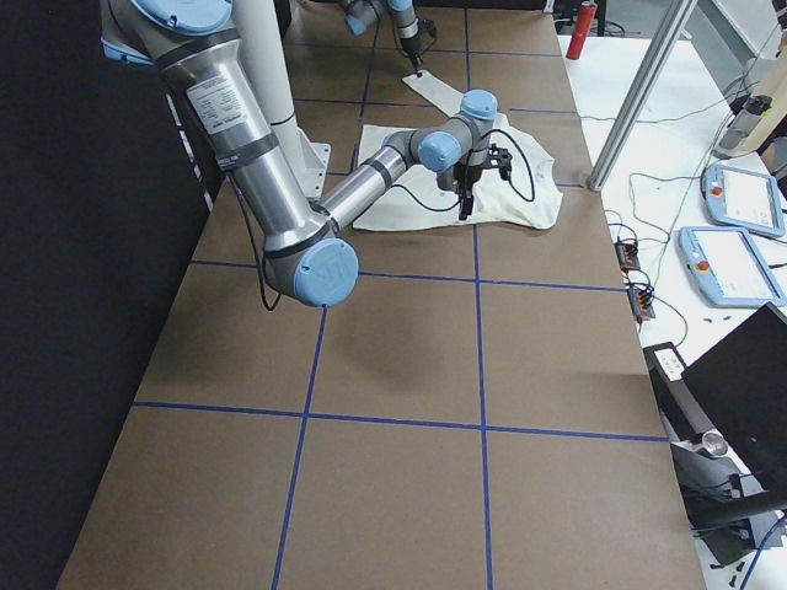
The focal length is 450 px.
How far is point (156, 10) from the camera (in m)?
0.516
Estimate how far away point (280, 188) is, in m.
0.675
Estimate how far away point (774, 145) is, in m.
1.753
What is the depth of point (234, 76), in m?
0.604
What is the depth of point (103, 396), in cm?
100.8
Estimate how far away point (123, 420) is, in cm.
102.2
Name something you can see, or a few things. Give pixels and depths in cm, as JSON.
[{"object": "orange black connector box", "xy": [626, 252], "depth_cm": 138.1}, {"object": "white side desk", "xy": [651, 181], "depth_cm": 161.9}, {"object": "red cylinder bottle", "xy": [584, 19], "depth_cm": 195.1}, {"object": "aluminium frame post", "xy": [669, 30], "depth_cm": 103.5}, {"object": "black monitor", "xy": [742, 381], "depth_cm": 86.2}]
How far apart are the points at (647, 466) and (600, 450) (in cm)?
9.5
